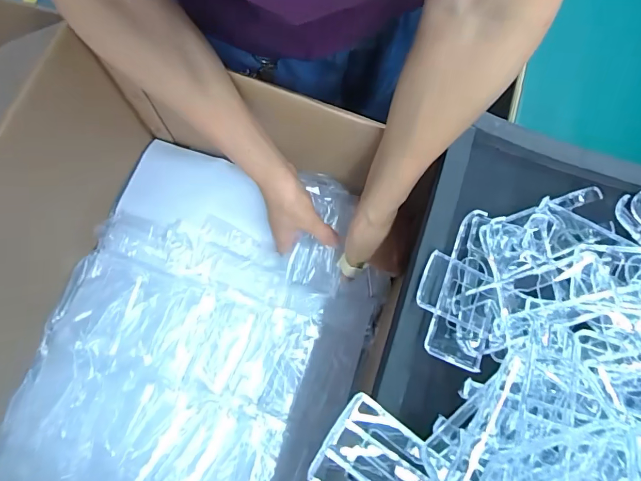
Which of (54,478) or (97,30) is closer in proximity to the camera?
(97,30)

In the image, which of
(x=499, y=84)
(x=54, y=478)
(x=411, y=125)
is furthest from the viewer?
(x=54, y=478)

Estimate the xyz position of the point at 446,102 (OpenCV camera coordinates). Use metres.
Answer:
(0.081, -0.089, 0.255)

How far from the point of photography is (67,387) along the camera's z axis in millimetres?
468

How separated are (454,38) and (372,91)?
0.330 metres

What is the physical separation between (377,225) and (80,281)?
0.375m

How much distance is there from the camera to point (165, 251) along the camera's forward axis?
1.653ft

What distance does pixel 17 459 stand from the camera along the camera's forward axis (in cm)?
45.2

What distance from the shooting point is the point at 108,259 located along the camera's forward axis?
49.6 cm

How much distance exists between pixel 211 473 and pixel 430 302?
13.49 inches

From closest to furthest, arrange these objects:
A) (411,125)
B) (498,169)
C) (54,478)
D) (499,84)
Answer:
(499,84), (411,125), (498,169), (54,478)

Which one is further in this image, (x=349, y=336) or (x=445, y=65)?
(x=349, y=336)

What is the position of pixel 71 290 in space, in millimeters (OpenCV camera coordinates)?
(-302, 60, 486)

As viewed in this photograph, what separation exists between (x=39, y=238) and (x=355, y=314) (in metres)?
0.413

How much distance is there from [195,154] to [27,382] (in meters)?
0.337

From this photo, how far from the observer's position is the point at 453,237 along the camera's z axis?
0.306 meters

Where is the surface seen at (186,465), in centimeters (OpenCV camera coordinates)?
(-15.2, 25.5, 45.7)

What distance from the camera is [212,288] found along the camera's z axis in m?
0.495

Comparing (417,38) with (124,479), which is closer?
(417,38)

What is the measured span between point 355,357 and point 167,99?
1.182 ft

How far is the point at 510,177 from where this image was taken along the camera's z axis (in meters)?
0.337

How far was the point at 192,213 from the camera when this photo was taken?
0.509m

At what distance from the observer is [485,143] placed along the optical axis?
0.335m
